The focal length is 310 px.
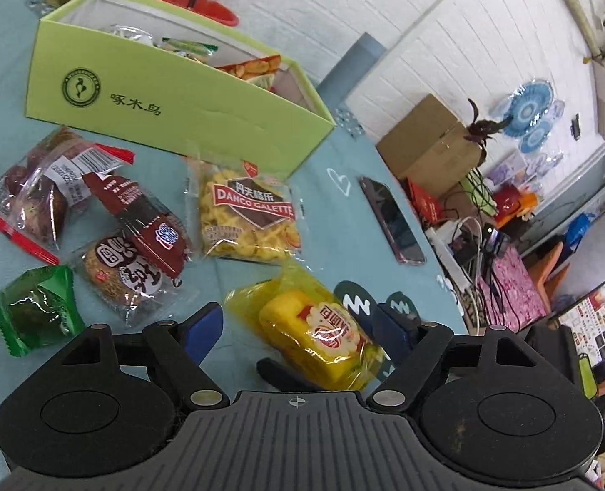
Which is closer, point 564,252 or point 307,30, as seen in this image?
point 307,30

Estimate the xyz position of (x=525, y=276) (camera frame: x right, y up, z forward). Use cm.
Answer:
(149.7, -22.2, 168.6)

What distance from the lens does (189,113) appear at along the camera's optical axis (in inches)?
9.08

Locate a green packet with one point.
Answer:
(36, 311)

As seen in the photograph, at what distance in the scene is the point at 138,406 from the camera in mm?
54

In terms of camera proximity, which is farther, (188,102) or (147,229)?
(188,102)

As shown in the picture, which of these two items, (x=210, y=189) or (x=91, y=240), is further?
(x=210, y=189)

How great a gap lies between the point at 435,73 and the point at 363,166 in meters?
0.498

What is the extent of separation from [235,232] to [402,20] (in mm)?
717

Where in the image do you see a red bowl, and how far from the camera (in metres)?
(199, 6), 0.412 metres

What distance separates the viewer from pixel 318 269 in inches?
11.76

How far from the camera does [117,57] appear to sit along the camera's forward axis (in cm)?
16.6

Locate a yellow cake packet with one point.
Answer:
(316, 336)

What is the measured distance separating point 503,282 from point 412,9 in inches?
44.68

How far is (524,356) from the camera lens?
0.223 ft

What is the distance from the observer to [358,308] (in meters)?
0.304

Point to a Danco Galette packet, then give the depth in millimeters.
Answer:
(249, 220), 236 millimeters

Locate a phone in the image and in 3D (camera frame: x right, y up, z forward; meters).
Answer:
[392, 220], at (0.137, 0.038, 0.455)

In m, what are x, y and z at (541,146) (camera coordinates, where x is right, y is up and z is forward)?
(1.194, 0.482, 1.151)

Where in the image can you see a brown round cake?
(128, 265)

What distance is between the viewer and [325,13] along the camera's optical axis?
0.549m

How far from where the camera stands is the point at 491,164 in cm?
119.5

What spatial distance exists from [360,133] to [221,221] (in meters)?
0.523
